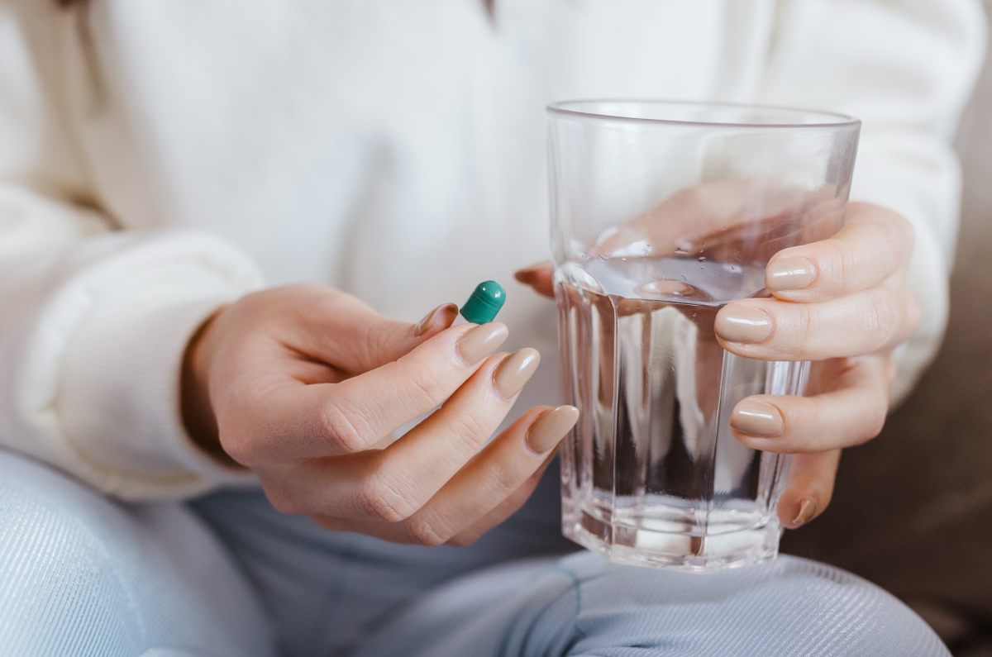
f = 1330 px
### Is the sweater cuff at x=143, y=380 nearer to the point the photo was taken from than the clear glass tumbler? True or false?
false

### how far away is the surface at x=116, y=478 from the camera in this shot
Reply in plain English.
Somewhere near 42.0 centimetres.

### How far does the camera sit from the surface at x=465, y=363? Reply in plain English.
33.0 centimetres.

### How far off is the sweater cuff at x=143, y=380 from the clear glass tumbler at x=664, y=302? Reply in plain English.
Estimated: 16.6 centimetres.

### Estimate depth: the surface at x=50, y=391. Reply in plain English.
About 41.1 centimetres.

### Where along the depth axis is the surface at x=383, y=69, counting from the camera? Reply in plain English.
Around 48.2 centimetres.

